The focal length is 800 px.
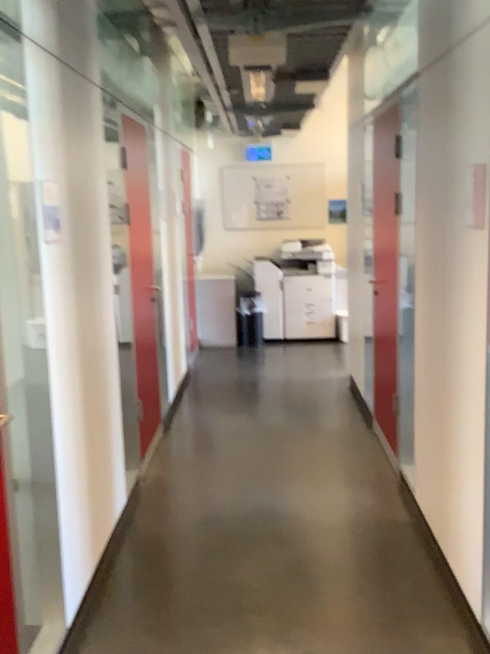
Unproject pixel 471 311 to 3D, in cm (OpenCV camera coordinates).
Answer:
(95, -7, 339)

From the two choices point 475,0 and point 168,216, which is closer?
point 475,0

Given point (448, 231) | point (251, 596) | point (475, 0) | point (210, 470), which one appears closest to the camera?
point (475, 0)

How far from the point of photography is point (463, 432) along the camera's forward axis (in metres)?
3.32

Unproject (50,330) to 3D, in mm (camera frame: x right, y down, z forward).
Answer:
(-619, 11, 2550)

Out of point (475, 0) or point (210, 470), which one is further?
point (210, 470)

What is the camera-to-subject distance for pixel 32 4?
10.1 ft

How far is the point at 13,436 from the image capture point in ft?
7.07

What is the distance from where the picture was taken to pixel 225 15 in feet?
9.92

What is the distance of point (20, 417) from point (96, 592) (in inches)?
51.1

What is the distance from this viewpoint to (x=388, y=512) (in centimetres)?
419

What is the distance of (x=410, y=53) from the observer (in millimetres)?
4204

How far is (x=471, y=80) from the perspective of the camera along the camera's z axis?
3097 mm

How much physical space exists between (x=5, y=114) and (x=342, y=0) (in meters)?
1.52

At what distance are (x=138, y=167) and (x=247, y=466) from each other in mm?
1977

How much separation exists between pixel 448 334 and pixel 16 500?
224 centimetres

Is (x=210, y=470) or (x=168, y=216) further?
(x=210, y=470)

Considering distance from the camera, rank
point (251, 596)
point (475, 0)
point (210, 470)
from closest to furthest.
point (475, 0)
point (251, 596)
point (210, 470)

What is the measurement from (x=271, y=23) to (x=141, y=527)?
242 centimetres

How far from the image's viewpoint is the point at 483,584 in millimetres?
2904

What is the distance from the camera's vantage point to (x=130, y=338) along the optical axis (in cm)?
387

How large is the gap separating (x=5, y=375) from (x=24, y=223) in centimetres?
46

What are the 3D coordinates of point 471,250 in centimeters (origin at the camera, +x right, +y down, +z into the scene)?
(95, -32, 337)
